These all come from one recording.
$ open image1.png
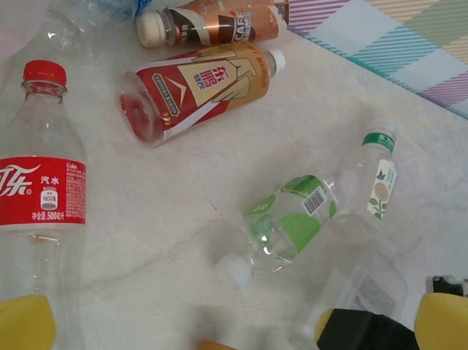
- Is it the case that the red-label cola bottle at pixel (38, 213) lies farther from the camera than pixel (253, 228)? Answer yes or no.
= no
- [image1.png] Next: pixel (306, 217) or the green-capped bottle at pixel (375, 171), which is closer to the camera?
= pixel (306, 217)
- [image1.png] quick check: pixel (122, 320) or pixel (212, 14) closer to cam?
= pixel (122, 320)
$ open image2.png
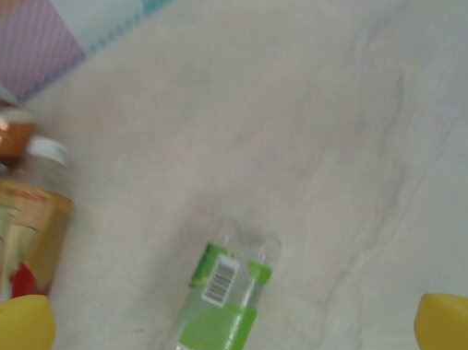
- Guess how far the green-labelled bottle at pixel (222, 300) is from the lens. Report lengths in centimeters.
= 25.5
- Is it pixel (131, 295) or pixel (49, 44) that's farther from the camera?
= pixel (49, 44)
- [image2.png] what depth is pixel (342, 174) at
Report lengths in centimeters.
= 34.3
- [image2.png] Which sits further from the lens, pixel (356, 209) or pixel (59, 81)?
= pixel (59, 81)
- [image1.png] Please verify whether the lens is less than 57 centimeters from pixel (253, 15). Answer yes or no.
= yes
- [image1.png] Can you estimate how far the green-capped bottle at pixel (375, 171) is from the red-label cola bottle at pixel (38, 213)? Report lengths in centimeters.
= 35.3
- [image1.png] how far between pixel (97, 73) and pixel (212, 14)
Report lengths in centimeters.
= 12.8
